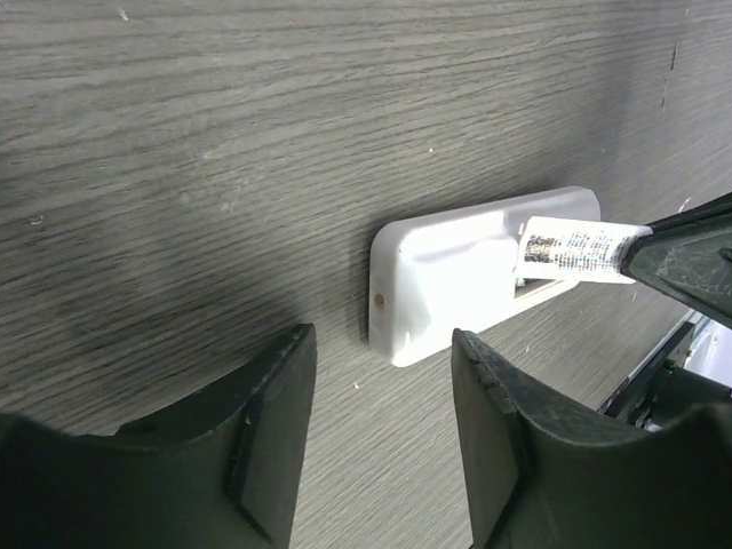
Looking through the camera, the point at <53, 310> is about 10.4 centimetres away.
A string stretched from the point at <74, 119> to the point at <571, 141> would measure 20.3 centimetres.
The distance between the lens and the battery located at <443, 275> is 15.9 centimetres.
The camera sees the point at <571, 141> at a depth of 22.7 centimetres.
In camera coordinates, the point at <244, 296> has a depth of 13.4 centimetres.
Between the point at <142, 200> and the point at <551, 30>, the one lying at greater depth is the point at <551, 30>.
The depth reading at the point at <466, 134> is 17.4 centimetres.
